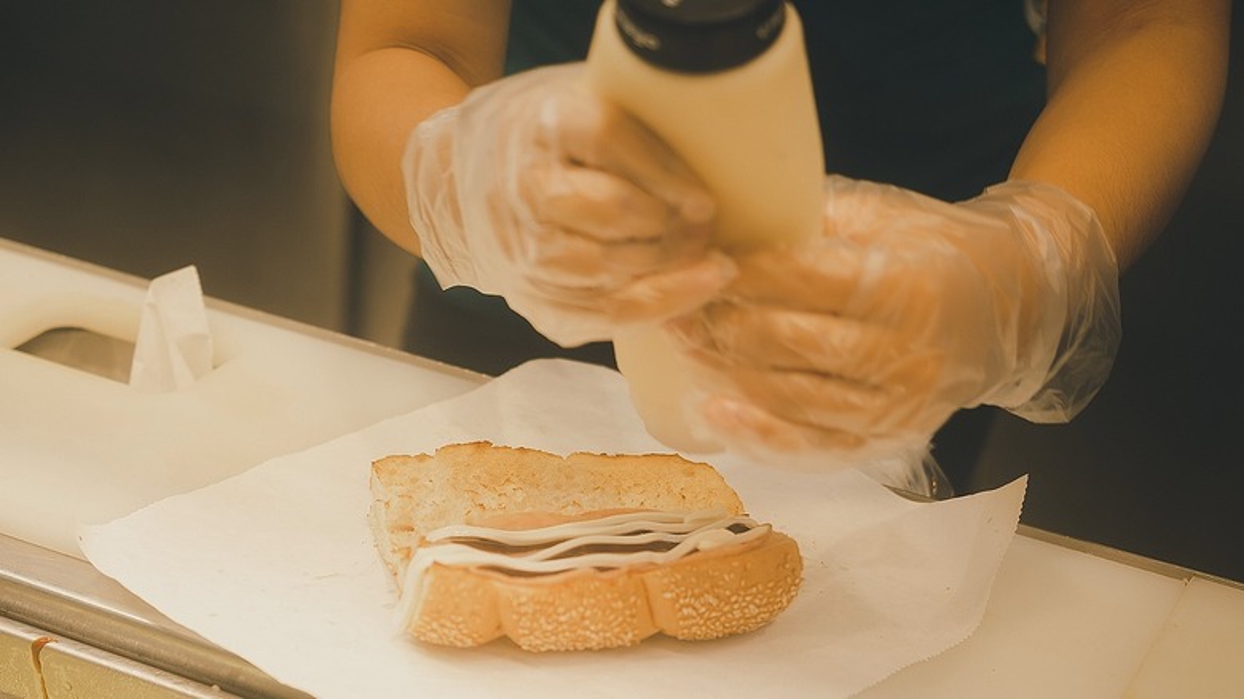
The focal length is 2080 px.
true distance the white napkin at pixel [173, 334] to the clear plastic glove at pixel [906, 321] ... 38.2 cm
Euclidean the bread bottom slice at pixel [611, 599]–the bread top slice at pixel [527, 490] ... 10.3 cm
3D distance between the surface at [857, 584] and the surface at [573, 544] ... 12.4 cm
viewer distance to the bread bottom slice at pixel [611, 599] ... 79.9 cm
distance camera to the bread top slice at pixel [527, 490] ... 88.8 cm
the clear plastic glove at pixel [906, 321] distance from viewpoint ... 73.2 cm
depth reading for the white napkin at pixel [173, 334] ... 96.0 cm
